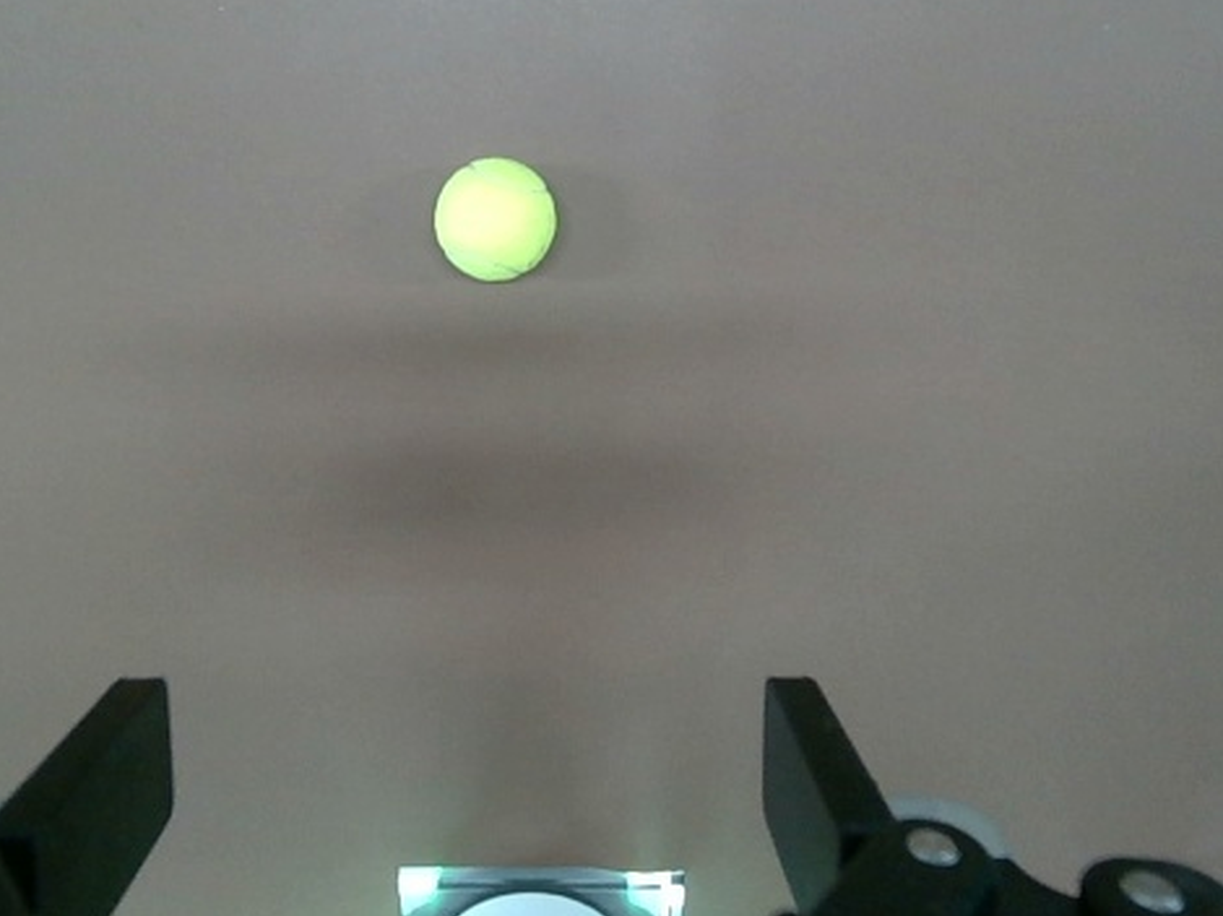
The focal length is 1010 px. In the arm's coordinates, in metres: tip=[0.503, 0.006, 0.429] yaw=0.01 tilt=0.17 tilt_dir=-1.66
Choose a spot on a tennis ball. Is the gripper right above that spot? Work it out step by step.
Tennis ball: pixel (493, 212)
Where the gripper would land: (524, 247)
Gap right in the picture ≈ -0.017 m
Gap up in the picture ≈ 0.019 m
Picture right, in the arm's axes = (cos(yaw), sin(yaw)) = (cos(0.01), sin(0.01)) = (1.000, 0.010)
Picture up, in the arm's axes = (-sin(yaw), cos(yaw)) = (-0.010, 1.000)
Move = gap right × picture right + gap up × picture up = -0.017 × (1.000, 0.010) + 0.019 × (-0.010, 1.000) = (-0.017, 0.019) m
Target = tip + move = (0.503, 0.006) + (-0.017, 0.019) = (0.486, 0.025) m
Length of the move = √((-0.017)² + 0.019²) = 0.025 m
Lined up (within 0.02 m)? 0.025 ≥ 0.02, so no
